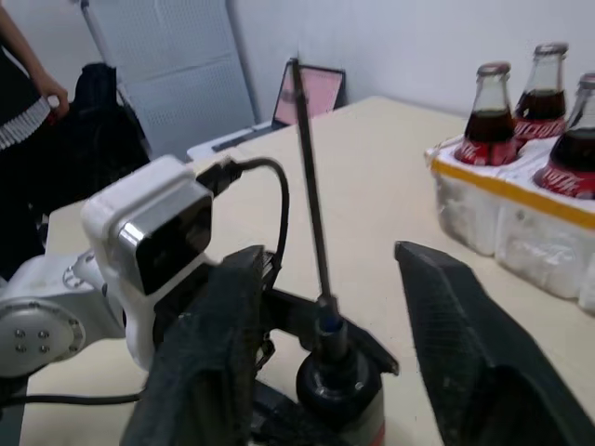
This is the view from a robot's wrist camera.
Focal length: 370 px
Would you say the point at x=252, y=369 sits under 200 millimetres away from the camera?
yes
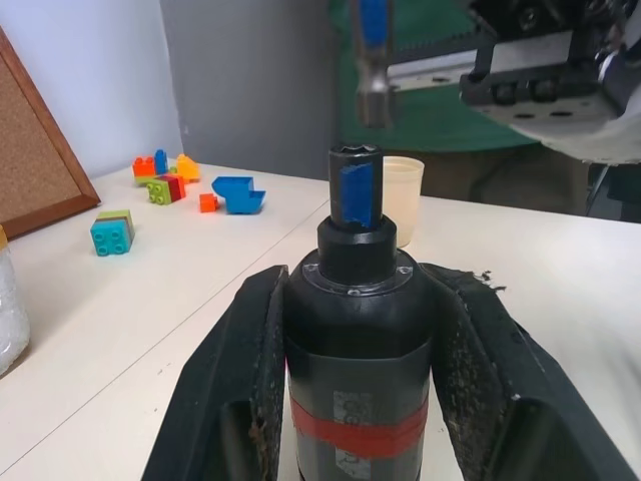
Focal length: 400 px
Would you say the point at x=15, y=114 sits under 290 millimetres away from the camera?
no
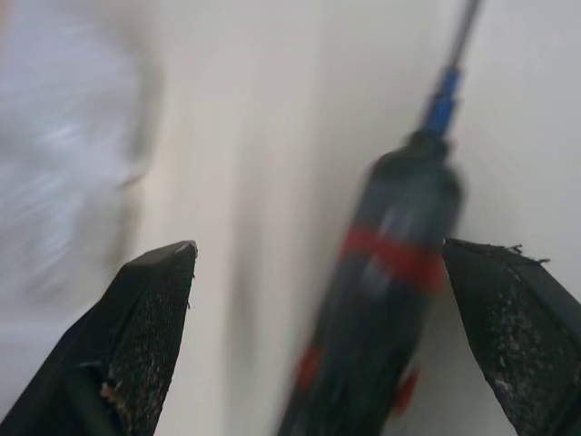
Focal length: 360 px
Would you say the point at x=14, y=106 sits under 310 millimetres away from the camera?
yes
